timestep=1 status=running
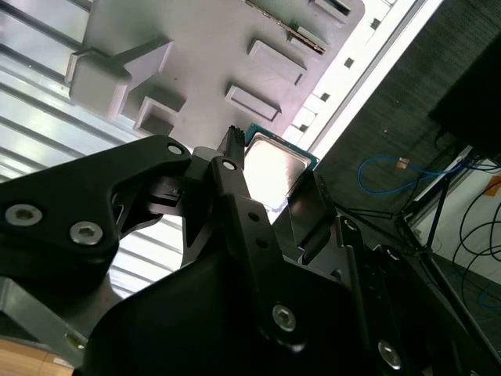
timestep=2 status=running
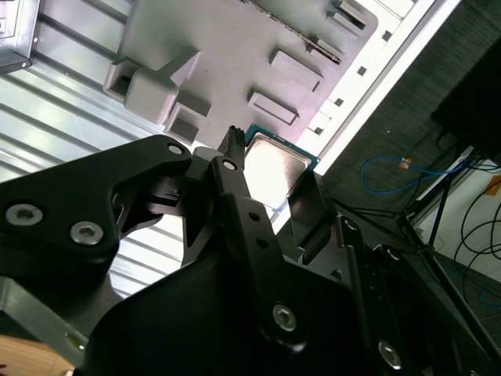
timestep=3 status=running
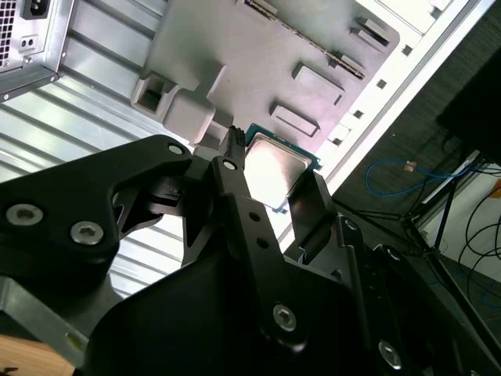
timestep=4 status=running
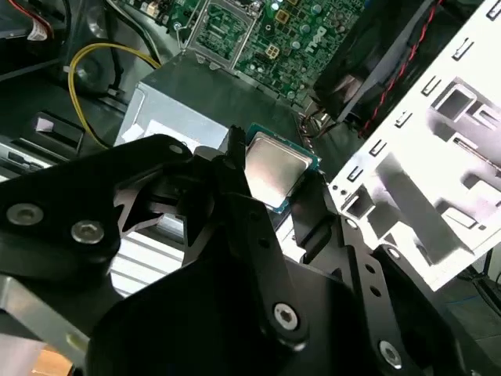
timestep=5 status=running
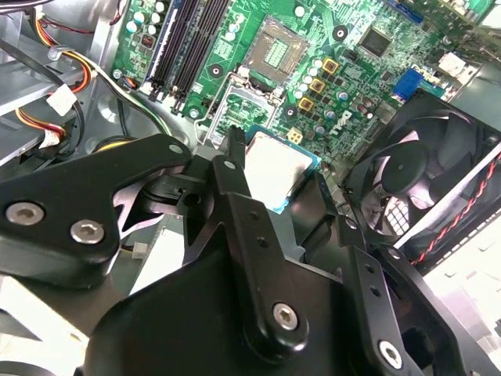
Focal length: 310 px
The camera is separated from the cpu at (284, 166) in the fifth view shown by 15.2 cm.
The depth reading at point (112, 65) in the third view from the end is 33.4 cm.
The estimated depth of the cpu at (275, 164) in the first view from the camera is 14.8 cm.
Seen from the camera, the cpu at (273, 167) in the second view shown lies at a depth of 14.9 cm.
